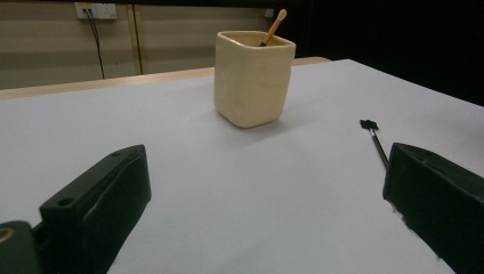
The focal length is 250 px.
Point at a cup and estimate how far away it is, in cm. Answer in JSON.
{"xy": [251, 77], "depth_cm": 28.8}
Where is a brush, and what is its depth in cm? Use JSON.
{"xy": [376, 142], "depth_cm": 34.1}
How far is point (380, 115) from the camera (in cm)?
41.7
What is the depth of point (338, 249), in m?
0.200
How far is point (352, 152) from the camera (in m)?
0.318
